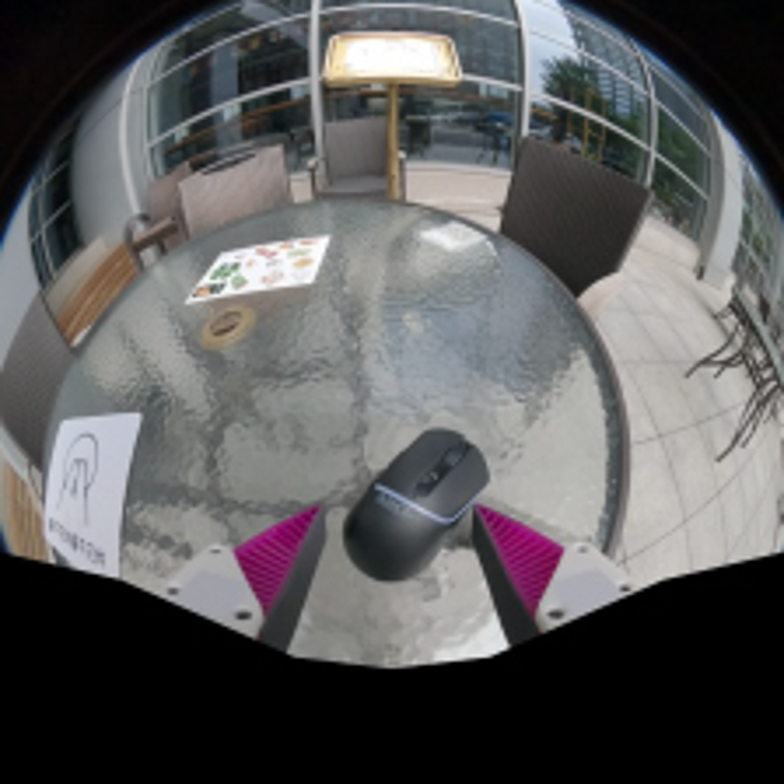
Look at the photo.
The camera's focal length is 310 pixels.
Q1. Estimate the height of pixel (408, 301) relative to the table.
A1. It's 0.0 cm up.

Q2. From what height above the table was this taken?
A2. The camera is at 21.9 cm.

